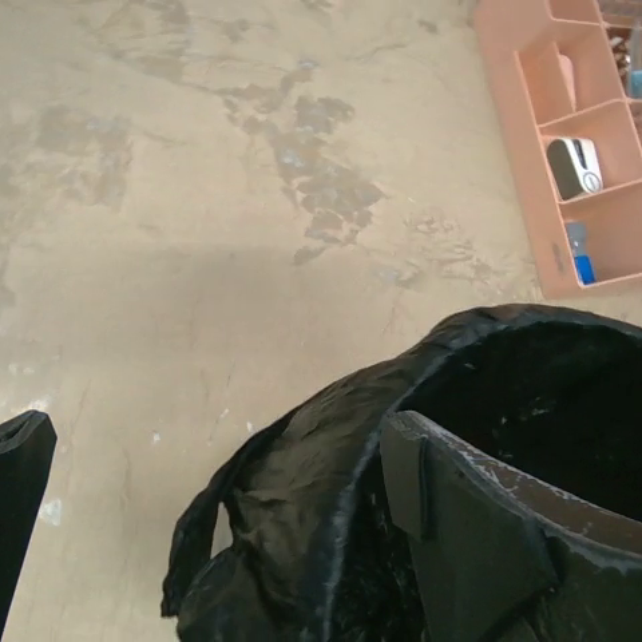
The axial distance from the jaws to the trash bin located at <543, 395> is 0.08 m.
